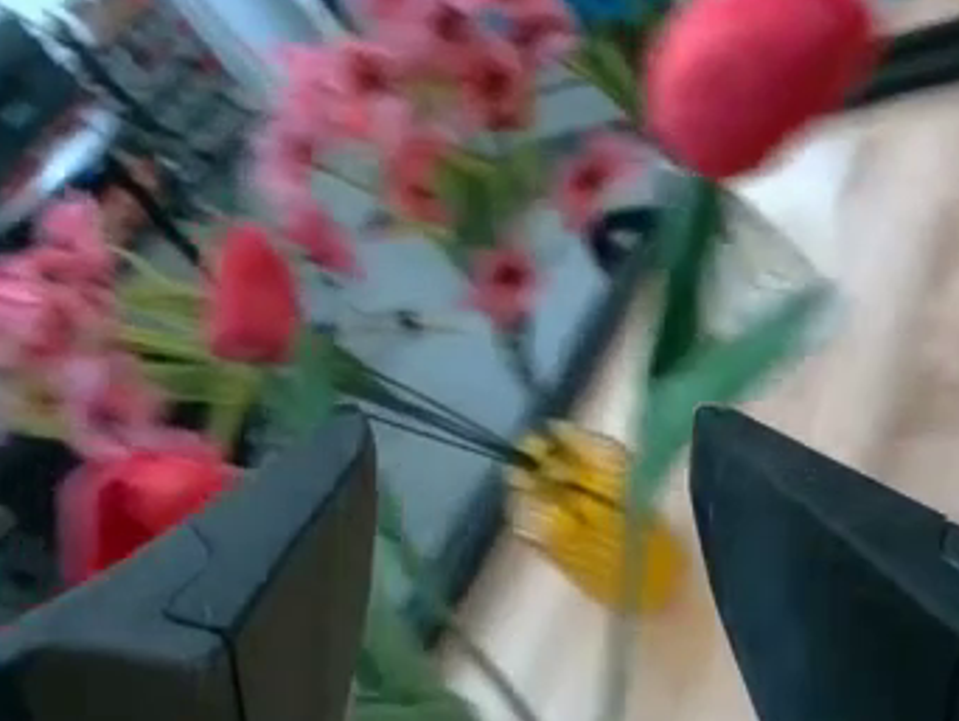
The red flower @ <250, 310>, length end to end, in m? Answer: Approximately 0.043m.
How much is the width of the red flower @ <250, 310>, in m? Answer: Approximately 0.027m.
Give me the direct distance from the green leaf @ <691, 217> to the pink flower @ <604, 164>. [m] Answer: About 0.114m.
